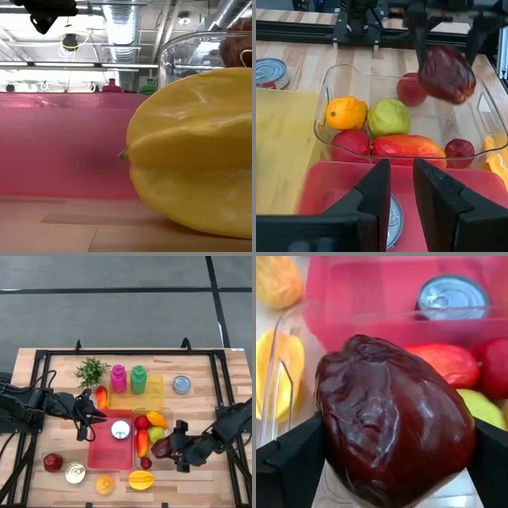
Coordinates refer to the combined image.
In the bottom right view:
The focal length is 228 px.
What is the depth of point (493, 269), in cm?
32.6
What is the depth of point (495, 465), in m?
0.076
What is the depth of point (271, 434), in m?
0.215
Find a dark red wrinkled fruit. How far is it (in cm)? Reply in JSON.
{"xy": [392, 434], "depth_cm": 8.4}
